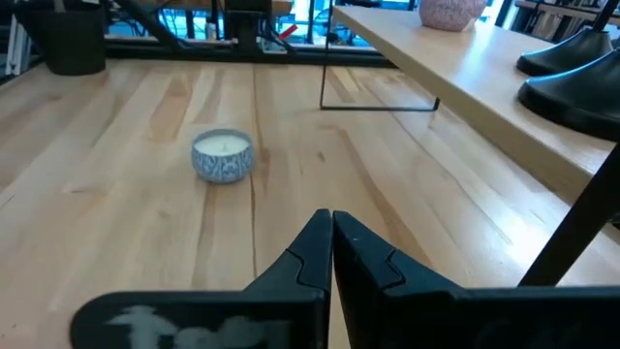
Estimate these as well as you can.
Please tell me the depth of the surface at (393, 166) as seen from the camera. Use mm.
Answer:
Roughly 378 mm from the viewpoint.
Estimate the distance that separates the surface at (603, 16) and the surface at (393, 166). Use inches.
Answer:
I get 9 in.
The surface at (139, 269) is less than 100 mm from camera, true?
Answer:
Nope.
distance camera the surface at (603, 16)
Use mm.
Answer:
The surface at (603, 16) sits about 194 mm away.
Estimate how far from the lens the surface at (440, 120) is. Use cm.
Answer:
Estimated at 50 cm.
